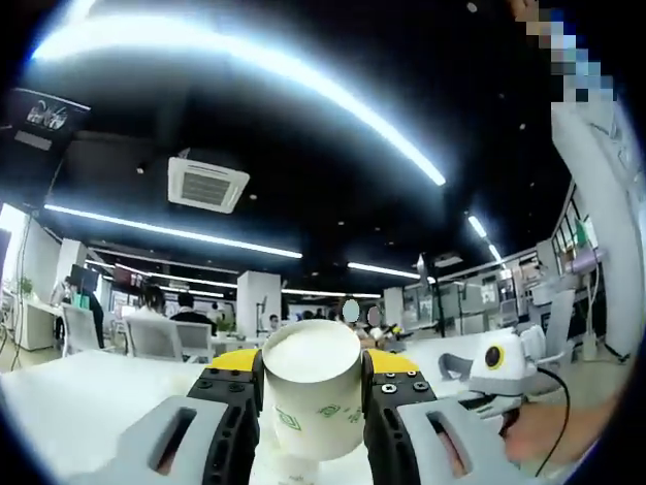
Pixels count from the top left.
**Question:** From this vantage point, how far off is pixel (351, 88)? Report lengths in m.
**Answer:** 1.534 meters

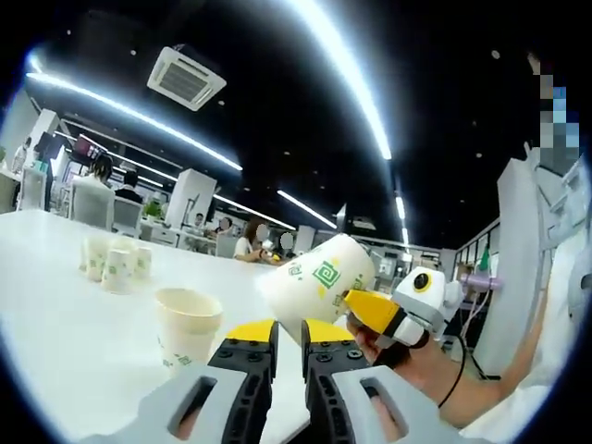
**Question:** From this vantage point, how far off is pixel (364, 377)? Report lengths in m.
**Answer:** 0.052 meters

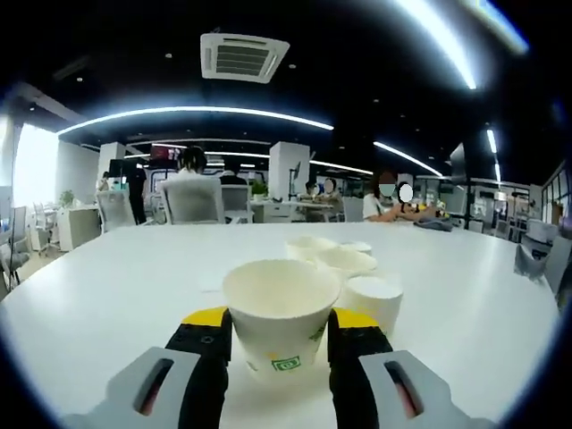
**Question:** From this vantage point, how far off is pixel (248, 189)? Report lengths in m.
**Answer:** 1.909 meters

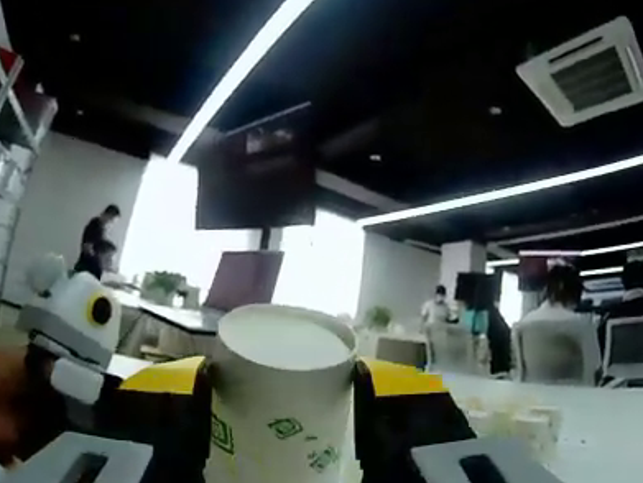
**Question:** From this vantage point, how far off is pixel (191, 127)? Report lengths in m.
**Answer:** 3.561 meters

